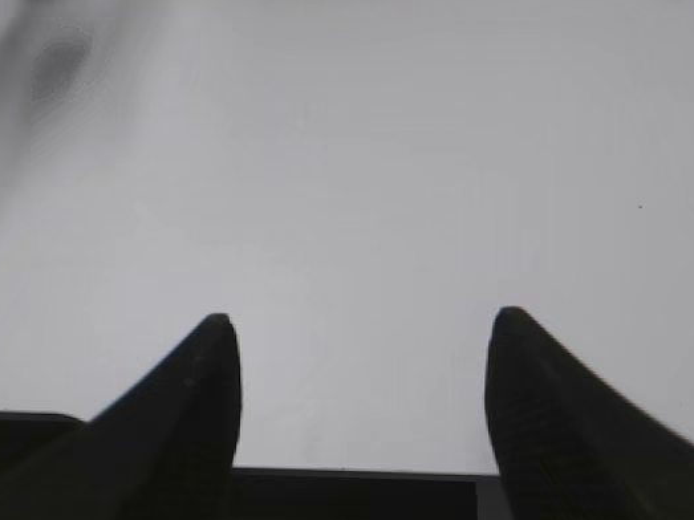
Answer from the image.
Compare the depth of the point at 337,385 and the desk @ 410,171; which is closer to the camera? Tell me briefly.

The point at 337,385, I think.

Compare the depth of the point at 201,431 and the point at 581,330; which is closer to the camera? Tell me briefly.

The point at 201,431, I think.

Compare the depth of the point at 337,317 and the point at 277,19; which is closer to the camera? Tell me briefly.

The point at 337,317, I think.

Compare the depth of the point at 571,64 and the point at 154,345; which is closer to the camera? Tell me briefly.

The point at 154,345, I think.

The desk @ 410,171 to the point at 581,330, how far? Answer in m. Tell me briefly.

I get 0.14 m.

